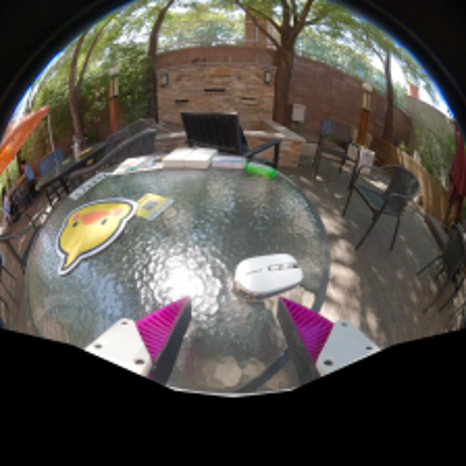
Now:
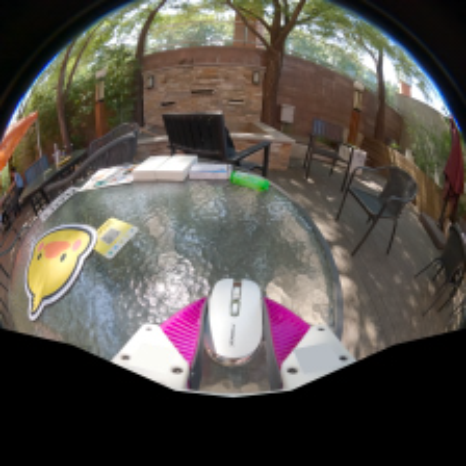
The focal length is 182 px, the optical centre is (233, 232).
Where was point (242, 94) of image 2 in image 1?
[254, 93]
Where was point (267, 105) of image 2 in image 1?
[278, 104]
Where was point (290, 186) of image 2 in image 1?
[299, 182]
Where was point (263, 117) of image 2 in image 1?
[274, 116]
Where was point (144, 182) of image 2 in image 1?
[173, 168]
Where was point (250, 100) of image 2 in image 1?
[262, 100]
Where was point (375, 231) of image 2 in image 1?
[380, 229]
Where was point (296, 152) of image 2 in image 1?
[306, 151]
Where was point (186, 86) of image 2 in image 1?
[199, 84]
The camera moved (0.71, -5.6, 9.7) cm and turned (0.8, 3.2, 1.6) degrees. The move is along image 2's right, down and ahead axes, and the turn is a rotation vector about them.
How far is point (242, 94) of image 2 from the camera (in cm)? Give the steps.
Match in image 1: (254, 93)
Lens distortion: too large to triangulate
Estimated depth ~ 304.2 cm
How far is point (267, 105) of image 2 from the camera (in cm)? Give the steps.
Match in image 1: (278, 104)
Lens distortion: too large to triangulate
Estimated depth ~ 314.6 cm
